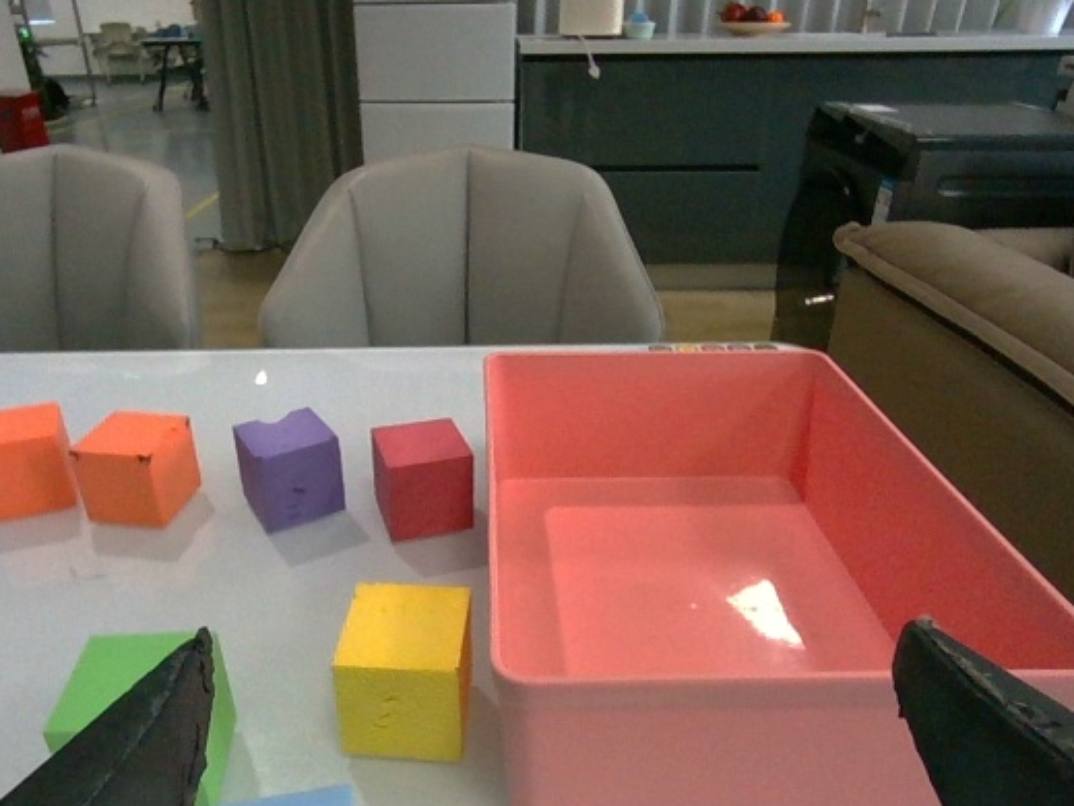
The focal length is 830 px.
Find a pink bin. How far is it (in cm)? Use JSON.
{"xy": [721, 753], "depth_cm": 33.3}
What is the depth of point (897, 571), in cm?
46.8
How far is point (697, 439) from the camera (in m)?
0.614
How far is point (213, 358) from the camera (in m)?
0.855
